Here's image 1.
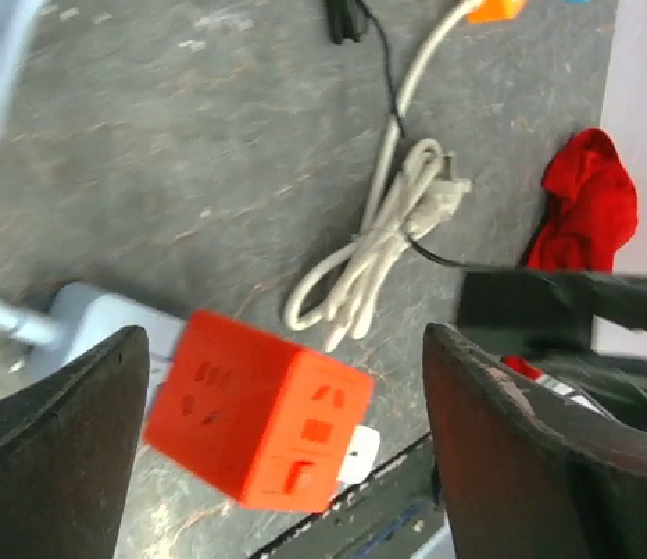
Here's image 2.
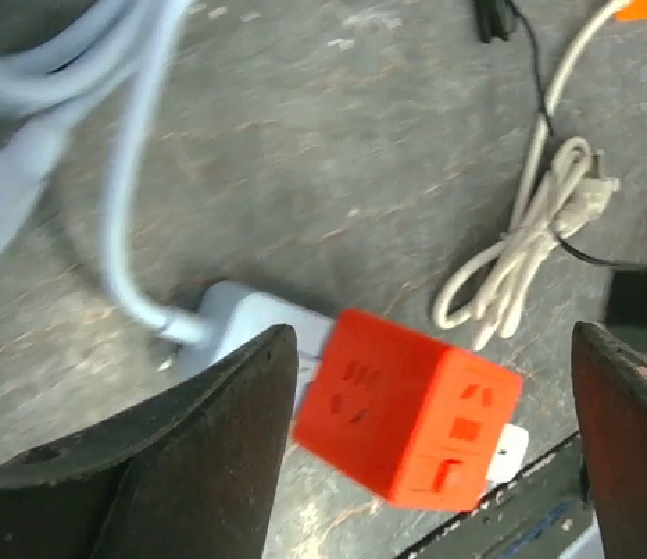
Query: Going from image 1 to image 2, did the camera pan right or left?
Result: Left.
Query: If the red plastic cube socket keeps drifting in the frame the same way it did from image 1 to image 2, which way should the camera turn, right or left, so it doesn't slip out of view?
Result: Right.
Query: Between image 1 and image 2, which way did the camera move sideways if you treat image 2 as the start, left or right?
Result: Right.
